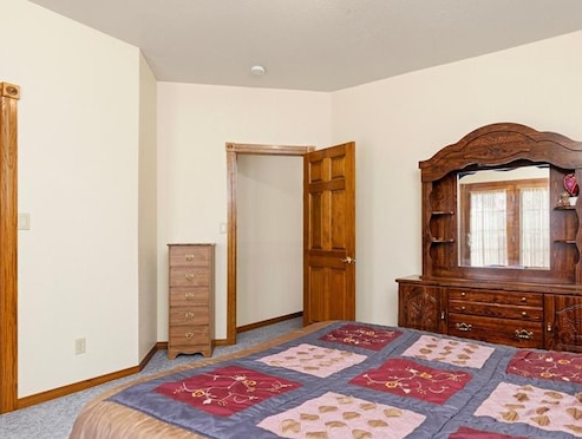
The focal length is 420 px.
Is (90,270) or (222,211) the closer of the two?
(90,270)

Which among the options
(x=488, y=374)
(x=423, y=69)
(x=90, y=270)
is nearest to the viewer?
(x=488, y=374)

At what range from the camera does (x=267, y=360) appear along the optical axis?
1.78 meters

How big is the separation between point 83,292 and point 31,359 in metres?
0.54

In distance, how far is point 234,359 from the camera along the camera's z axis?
5.94 ft

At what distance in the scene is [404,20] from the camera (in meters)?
3.02

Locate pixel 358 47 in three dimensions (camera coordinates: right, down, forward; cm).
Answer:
(56, -141, 348)

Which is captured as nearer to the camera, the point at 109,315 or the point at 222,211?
the point at 109,315

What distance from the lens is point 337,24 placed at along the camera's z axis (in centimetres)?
308

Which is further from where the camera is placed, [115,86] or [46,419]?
[115,86]

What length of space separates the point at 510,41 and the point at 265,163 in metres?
3.04

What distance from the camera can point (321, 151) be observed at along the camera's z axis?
4.25 metres

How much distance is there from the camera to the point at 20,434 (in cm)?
249

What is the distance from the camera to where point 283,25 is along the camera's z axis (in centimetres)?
312

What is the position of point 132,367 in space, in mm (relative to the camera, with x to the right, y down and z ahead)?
(-1279, 1207, 3504)

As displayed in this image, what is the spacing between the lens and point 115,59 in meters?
3.47

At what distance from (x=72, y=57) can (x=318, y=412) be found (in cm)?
311

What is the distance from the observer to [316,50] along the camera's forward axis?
3.53m

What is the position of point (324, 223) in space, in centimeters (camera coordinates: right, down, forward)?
(34, 4, 426)

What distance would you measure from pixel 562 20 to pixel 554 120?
71 centimetres

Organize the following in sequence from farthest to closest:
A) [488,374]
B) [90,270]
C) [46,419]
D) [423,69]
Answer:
[423,69], [90,270], [46,419], [488,374]

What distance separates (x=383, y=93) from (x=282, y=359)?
3179mm

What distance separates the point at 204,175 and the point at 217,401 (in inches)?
128
